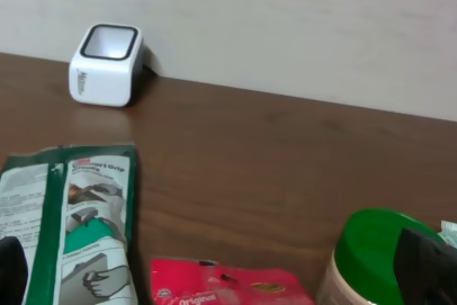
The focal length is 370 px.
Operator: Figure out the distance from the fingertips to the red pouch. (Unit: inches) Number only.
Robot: 6.0
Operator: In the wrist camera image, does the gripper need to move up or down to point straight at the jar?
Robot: down
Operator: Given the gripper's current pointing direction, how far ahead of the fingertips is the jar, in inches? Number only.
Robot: 3.3
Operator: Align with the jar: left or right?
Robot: right
